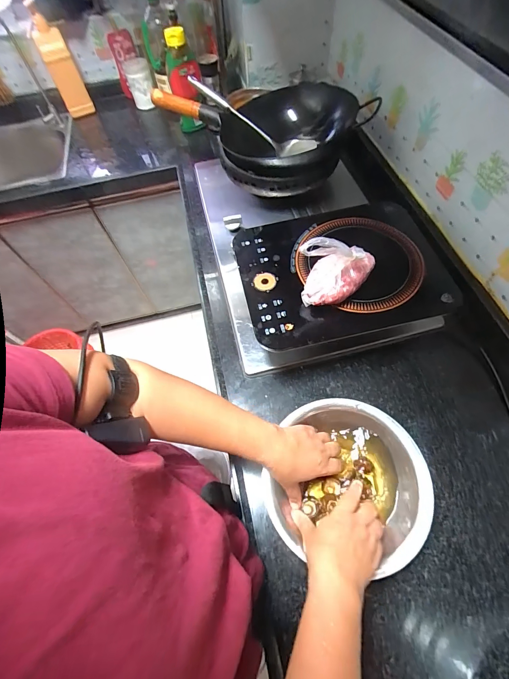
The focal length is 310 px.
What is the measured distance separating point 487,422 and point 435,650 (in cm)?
33.8

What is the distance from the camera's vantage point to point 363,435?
49.9 cm

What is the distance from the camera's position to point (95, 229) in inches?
43.70

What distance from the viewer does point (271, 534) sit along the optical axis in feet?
1.548

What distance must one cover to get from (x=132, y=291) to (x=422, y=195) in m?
1.167

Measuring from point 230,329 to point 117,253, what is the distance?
815 millimetres

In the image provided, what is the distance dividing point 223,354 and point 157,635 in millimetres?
458

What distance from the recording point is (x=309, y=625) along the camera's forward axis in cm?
30.3

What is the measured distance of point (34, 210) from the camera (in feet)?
3.277

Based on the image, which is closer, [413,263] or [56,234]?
[413,263]

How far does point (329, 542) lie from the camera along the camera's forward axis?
0.367 m

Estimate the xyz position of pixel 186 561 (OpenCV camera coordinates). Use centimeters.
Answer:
(-5.9, 19.3, 27.1)

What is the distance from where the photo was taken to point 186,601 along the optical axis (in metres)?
0.236

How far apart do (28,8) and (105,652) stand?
1602 mm

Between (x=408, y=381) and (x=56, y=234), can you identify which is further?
(x=56, y=234)

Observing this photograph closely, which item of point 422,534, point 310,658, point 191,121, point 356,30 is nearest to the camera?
point 310,658

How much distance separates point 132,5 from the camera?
0.994 meters

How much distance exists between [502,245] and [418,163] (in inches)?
11.70

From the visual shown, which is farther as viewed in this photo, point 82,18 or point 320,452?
point 82,18

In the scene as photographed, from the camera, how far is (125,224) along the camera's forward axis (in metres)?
1.123

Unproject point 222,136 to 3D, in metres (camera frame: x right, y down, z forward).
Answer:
(-0.093, -0.600, 0.926)

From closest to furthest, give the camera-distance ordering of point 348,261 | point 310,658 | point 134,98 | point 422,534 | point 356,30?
point 310,658, point 422,534, point 348,261, point 356,30, point 134,98

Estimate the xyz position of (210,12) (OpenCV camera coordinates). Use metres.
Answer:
(-0.160, -1.182, 1.134)
